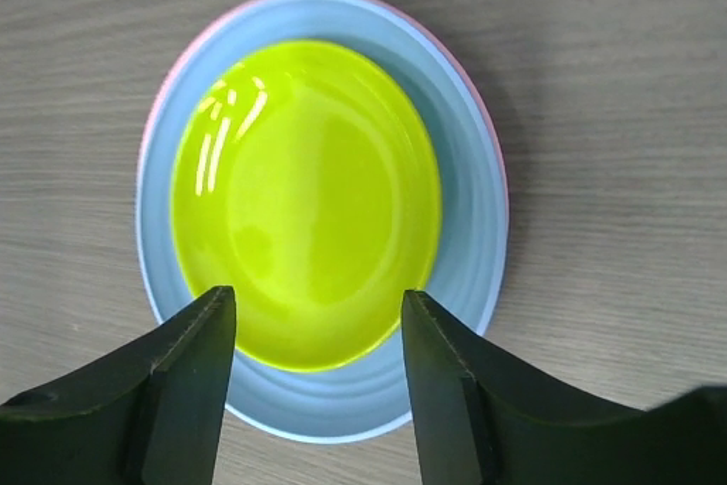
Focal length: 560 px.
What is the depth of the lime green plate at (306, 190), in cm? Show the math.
Actual size ≈ 14.8 cm
Edge pixels: (306, 41), (306, 371)
Apparent size = 371 - 41 = 330 px
Depth = focal length · actual size / apparent size = 560 · 14.8 / 330 = 25.1 cm
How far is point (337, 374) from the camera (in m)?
0.26
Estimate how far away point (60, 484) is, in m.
0.06
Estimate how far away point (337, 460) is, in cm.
29.3
